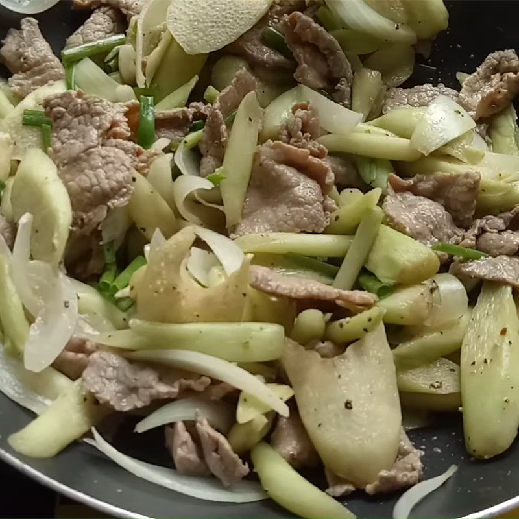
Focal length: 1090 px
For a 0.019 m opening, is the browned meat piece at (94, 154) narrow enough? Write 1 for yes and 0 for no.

0

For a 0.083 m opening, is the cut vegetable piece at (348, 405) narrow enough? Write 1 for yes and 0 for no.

1

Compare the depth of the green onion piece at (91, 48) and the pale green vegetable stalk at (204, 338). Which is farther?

the green onion piece

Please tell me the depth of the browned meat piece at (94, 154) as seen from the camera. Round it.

0.44 m

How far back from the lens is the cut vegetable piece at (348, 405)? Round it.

0.39 m

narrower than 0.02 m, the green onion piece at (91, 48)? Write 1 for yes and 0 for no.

1

